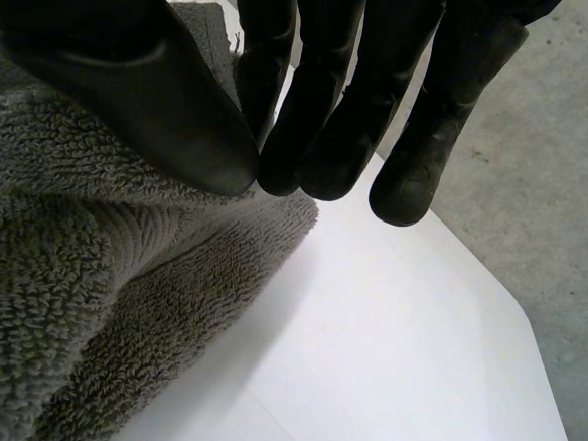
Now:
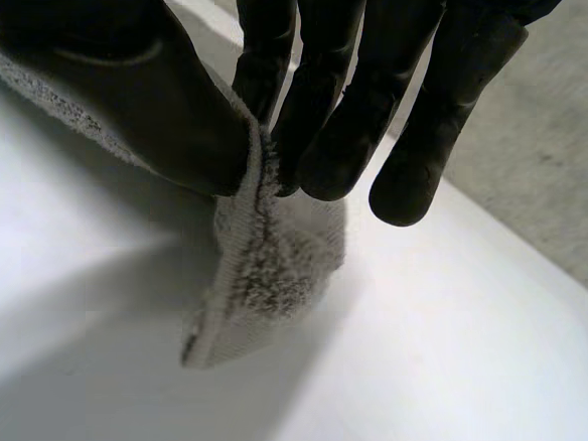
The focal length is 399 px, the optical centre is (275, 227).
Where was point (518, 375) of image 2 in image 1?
[416, 349]
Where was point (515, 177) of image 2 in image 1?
[447, 169]
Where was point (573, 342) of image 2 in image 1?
[471, 323]
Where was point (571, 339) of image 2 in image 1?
[469, 320]
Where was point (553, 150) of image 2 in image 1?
[482, 148]
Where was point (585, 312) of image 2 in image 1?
[488, 297]
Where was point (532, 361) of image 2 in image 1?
[431, 338]
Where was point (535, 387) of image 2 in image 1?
[429, 359]
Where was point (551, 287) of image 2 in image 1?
[463, 273]
